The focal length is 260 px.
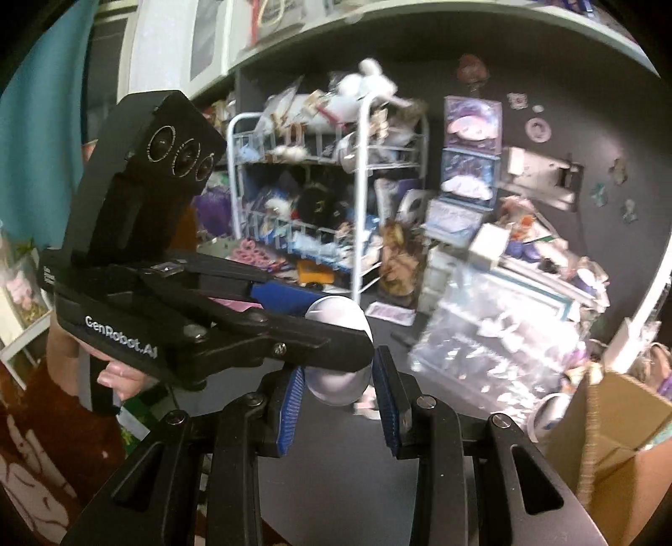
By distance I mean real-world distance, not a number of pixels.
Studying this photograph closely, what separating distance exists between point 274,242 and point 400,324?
0.31m

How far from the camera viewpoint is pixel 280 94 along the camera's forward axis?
425mm

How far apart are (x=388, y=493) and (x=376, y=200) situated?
468mm

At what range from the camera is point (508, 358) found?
29.2cm

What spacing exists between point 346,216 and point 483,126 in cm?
27.1

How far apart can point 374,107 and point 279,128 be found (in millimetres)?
175

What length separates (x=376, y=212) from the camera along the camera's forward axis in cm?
47.3

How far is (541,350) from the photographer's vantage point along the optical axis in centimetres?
26.9

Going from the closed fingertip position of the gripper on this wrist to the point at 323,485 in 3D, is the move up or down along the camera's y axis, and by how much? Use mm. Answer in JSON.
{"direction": "down", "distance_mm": 171}

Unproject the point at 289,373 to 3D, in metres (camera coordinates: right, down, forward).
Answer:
(-0.017, 0.033, 0.093)

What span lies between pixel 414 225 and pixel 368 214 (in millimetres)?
89

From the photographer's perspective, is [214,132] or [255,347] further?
[214,132]

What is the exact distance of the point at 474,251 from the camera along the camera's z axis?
0.32 meters

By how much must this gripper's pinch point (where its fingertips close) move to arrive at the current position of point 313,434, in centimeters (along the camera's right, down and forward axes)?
(-2.7, 13.7, 13.7)

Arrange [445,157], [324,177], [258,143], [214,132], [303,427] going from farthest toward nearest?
[324,177]
[258,143]
[445,157]
[303,427]
[214,132]

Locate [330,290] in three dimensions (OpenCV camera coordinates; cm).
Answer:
(-0.9, 0.7, 52.6)

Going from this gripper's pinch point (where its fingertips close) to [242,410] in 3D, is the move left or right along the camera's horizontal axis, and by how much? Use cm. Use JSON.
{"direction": "left", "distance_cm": 3.1}

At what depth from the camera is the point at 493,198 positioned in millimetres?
330

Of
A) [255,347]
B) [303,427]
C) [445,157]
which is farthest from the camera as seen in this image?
[445,157]

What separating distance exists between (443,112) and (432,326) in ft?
1.43

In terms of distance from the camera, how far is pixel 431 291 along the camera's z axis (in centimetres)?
43.3

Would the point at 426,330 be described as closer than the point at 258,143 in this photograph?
Yes

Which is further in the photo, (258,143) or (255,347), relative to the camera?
(258,143)

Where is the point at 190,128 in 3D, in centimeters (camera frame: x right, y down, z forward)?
(-6.6, -7.2, 8.8)

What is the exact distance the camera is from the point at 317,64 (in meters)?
0.46

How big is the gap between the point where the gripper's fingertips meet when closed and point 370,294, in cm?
39.3

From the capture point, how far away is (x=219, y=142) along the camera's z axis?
0.12m
